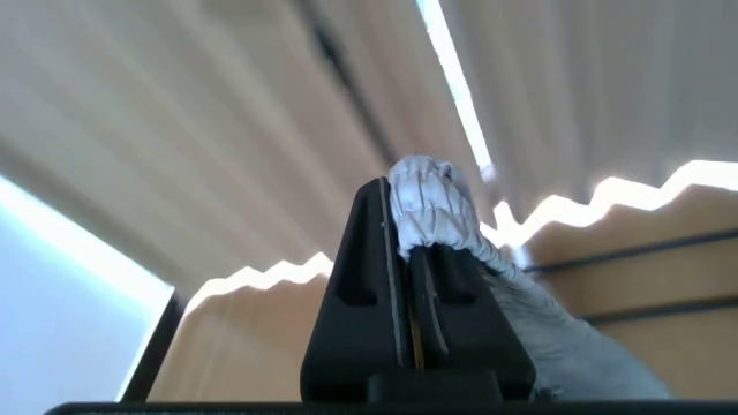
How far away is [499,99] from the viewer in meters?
0.889

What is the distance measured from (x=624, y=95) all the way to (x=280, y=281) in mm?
1279

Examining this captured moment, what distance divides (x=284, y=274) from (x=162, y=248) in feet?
1.644

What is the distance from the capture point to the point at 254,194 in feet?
3.982

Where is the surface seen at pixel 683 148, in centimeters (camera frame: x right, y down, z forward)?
(80.8, -14.2, 96.1)

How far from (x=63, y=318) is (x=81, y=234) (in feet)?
0.990

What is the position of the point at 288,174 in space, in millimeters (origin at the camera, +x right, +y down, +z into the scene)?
(-224, -90, 1140)

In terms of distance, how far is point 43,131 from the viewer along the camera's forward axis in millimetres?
1099

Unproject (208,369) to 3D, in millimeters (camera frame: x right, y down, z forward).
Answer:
(-587, 621, 1433)

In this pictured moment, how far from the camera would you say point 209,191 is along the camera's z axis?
1231mm

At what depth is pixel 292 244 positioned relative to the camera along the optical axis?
1410 mm

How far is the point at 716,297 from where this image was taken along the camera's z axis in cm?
83.4

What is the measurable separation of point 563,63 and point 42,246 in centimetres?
163.0

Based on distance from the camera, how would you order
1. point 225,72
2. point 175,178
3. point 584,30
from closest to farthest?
point 584,30, point 225,72, point 175,178

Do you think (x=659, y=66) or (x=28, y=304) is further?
(x=28, y=304)

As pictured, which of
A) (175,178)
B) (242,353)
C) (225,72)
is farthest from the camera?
(242,353)

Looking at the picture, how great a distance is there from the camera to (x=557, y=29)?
2.449ft

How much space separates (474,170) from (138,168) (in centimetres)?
101.3

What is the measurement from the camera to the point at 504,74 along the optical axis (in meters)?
0.849

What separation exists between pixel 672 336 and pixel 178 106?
1.281m

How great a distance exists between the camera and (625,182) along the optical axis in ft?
3.429

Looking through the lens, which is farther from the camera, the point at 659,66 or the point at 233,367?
the point at 233,367

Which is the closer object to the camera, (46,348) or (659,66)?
(659,66)
